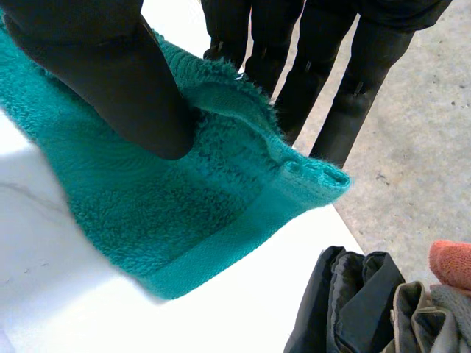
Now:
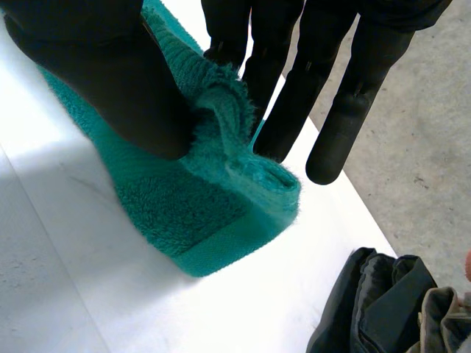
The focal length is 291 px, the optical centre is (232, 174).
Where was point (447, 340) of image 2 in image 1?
[419, 335]
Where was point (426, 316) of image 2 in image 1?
[398, 313]
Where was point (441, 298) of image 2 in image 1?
[410, 293]
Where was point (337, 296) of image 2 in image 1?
[310, 298]
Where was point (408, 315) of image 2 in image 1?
[380, 314]
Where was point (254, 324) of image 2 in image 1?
[225, 339]
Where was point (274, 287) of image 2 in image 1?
[246, 295]
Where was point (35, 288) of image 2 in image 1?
out of view
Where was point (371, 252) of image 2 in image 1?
[340, 250]
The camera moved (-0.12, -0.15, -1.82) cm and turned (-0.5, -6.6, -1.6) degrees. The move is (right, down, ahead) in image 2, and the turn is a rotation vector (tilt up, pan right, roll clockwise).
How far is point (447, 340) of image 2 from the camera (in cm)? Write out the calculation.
In image 1: (419, 335)
Lens distortion: small
Without the rotation = (419, 335) rotated by (0.5, 6.6, 1.6) degrees = (464, 351)
Disparity in x = 464 - 447 = 17 px
Pixels from centre = 464 - 232 = 232 px
Depth = (focal length * move right - pixels from centre * move ahead) / disparity = (291 * (-0.12) - 232 * (-1.82)) / 17 = (-34.92 - (-422.24)) / 17 = 387.32 / 17 = 22.8 cm
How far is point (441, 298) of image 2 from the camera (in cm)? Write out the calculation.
In image 1: (410, 293)
Lens distortion: small
Without the rotation = (410, 293) rotated by (0.5, 6.6, 1.6) degrees = (455, 305)
Disparity in x = 455 - 441 = 14 px
Pixels from centre = 455 - 232 = 223 px
Depth = (focal length * move right - pixels from centre * move ahead) / disparity = (291 * (-0.12) - 223 * (-1.82)) / 14 = (-34.92 - (-405.86)) / 14 = 370.94 / 14 = 26.5 cm
